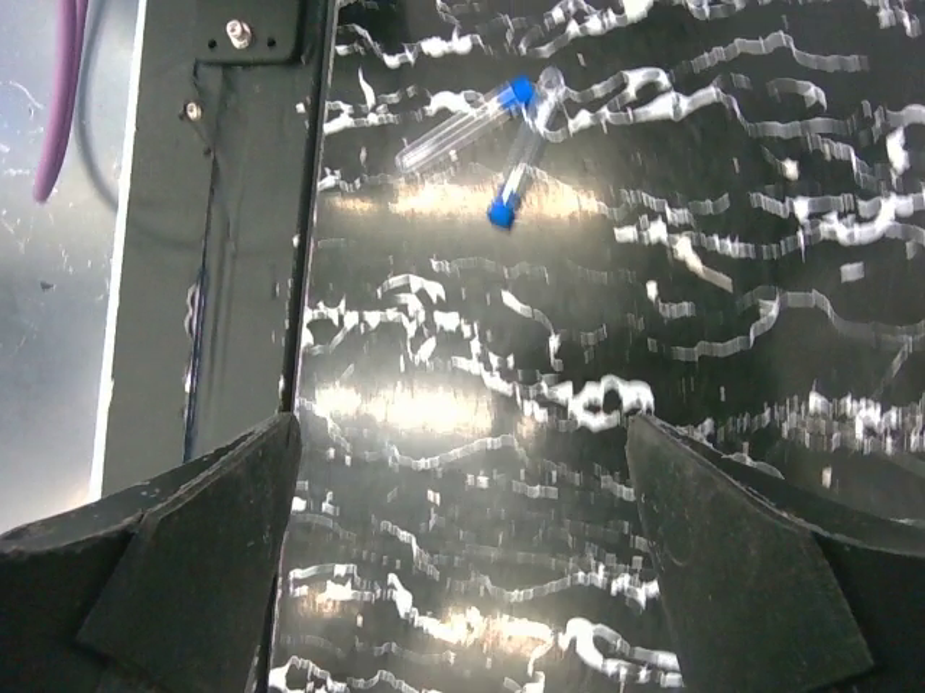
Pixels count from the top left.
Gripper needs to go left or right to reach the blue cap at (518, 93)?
Right.
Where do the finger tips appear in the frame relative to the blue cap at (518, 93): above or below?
Below.
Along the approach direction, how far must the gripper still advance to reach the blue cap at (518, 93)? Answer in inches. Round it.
~9 in.
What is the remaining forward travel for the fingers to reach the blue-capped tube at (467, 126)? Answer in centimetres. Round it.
~22 cm.
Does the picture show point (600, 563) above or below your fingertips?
Below.
